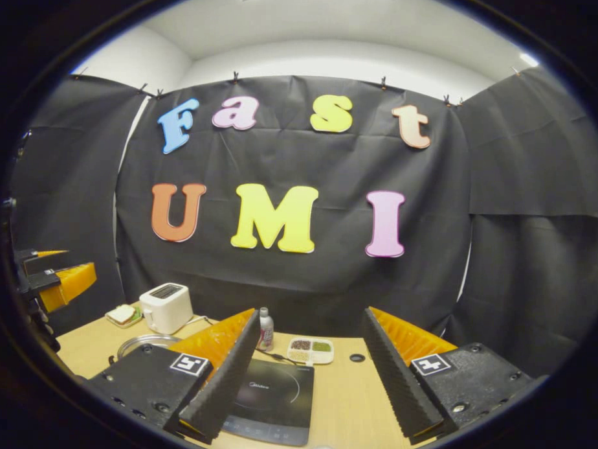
If I'm looking through this camera, how far away is the point at [224, 146]? Give it in inches. Tell me briefly.
The depth is 35.0in.
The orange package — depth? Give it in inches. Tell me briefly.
No orange package in view, so I can't say.
Report the depth value at the small bottle. Give it in inches. Tell me briefly.
About 22.6in from the camera.
Could you estimate how far the point at [204, 230] is from the camera? Give it in inches. Tell me briefly.
Around 33.7in.
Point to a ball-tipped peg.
I can't find the ball-tipped peg in this picture.
